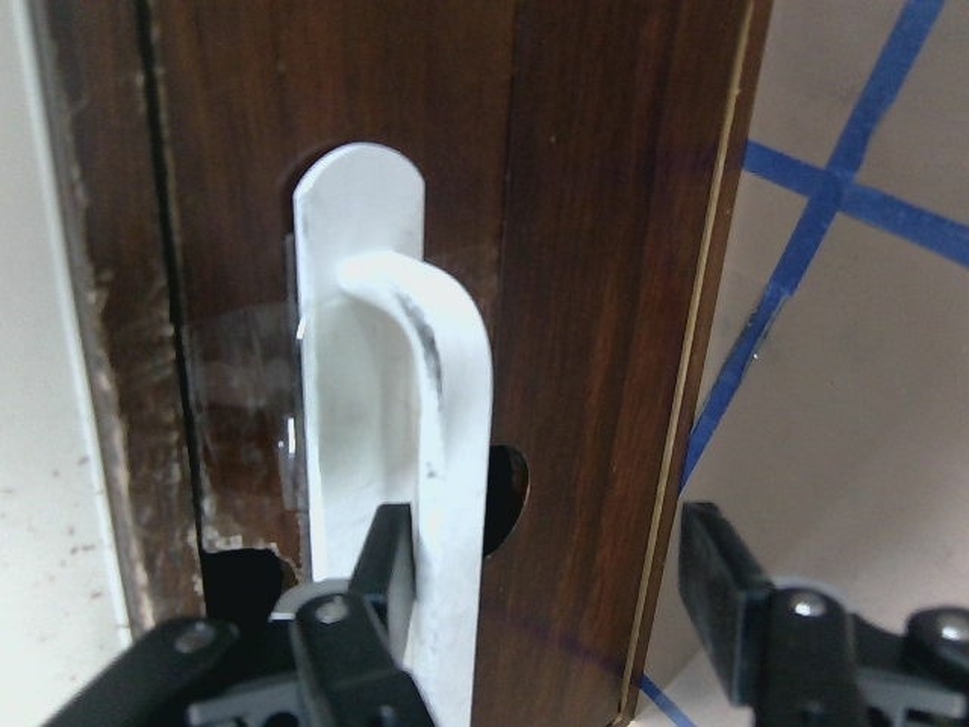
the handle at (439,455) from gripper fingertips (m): 0.043
